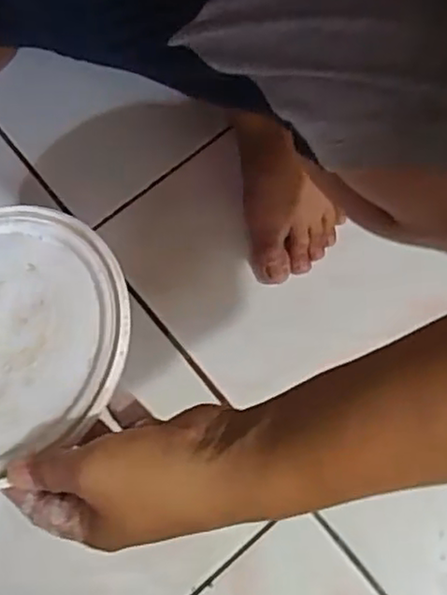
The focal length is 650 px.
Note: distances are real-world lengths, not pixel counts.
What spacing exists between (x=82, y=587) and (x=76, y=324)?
25.2 centimetres

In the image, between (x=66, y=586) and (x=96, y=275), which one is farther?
(x=66, y=586)

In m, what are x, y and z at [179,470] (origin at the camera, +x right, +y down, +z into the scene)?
(-0.021, 0.078, 0.301)

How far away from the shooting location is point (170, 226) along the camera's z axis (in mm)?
613

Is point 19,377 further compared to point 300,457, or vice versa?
point 19,377

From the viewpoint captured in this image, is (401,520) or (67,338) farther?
(401,520)

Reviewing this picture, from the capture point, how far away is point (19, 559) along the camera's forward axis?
0.528 meters

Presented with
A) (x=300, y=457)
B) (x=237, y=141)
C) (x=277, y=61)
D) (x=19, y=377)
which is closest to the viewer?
(x=300, y=457)

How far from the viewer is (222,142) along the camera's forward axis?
0.623 metres

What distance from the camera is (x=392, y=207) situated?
0.302 metres

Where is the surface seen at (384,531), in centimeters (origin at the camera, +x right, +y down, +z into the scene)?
(13.0, 18.9, 55.1)

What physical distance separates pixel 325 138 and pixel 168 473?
17.1 centimetres

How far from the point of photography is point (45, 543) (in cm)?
53.3

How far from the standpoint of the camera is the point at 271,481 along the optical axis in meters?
0.282

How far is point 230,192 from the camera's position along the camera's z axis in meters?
0.614

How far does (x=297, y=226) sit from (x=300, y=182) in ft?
0.132

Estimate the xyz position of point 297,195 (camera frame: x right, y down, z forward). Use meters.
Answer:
(0.068, -0.094, 0.596)

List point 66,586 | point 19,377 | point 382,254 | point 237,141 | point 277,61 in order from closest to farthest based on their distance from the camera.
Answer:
point 277,61
point 19,377
point 66,586
point 237,141
point 382,254

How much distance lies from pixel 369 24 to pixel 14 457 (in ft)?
0.933

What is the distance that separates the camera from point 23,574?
1.725 feet

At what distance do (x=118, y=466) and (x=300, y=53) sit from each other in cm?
21.1

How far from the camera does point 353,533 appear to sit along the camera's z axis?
55.0 centimetres

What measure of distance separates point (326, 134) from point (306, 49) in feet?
0.133
